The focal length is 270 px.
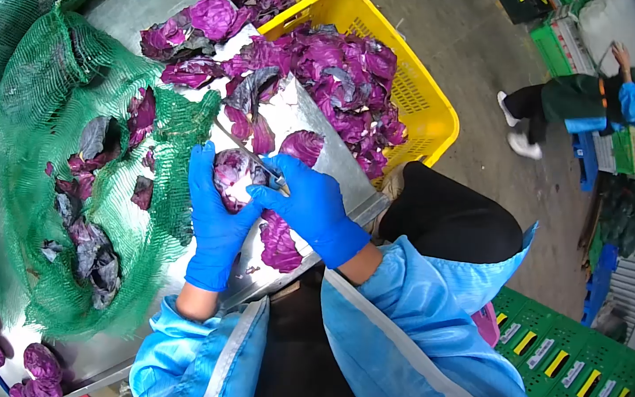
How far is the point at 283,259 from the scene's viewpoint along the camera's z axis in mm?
442

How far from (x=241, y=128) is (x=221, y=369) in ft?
1.12

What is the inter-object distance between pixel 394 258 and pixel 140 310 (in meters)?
0.45

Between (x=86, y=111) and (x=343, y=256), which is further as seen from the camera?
(x=86, y=111)

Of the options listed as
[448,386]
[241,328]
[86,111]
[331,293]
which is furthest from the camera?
[86,111]

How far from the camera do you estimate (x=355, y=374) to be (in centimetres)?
19.8

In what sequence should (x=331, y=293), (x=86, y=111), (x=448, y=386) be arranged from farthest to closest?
(x=86, y=111), (x=331, y=293), (x=448, y=386)

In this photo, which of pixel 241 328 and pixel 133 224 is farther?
pixel 133 224

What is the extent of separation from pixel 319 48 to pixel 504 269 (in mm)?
630

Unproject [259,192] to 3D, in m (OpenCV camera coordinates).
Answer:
(-0.072, -0.008, 0.336)

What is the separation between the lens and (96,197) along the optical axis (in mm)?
350

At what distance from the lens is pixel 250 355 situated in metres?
0.23

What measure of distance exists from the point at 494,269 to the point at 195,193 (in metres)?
0.40

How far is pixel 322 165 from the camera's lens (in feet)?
1.50

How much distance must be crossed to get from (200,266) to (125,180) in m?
0.23

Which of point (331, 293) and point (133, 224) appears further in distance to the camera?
point (133, 224)

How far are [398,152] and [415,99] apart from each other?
8.03 inches

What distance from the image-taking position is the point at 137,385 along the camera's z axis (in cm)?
25.8

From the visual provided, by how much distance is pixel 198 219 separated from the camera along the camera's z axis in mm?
331

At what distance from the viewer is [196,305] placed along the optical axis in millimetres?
312

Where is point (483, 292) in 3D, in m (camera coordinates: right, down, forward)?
(0.224, 0.126, 0.300)

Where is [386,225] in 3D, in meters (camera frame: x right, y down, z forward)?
(0.156, 0.061, 0.595)

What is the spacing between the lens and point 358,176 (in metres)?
0.47
